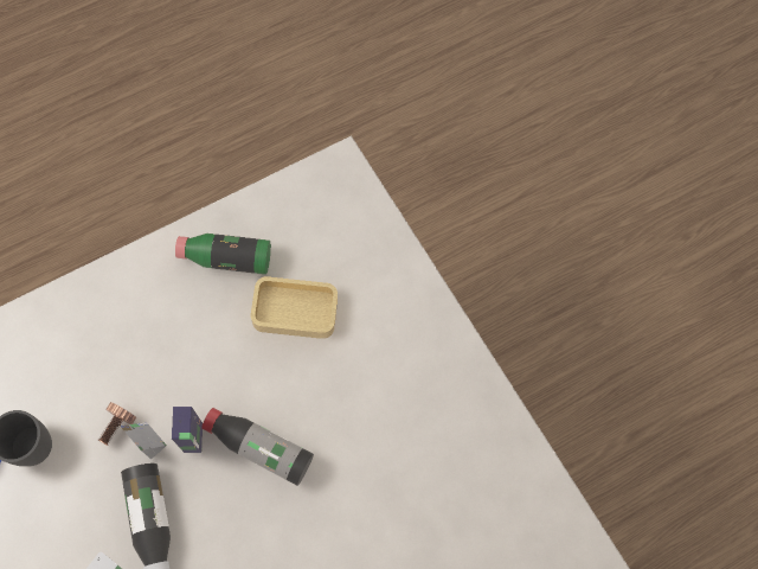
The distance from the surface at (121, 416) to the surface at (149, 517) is 131 millimetres.
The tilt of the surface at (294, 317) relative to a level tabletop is 0 degrees.
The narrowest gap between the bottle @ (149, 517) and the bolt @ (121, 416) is 40 millimetres.
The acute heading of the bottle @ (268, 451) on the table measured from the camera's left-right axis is 26 degrees.
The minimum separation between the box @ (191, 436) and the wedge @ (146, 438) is 23 millimetres.
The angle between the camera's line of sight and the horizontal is 69 degrees.
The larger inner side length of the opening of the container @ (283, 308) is 99 millimetres.
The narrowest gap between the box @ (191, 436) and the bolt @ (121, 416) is 60 millimetres.
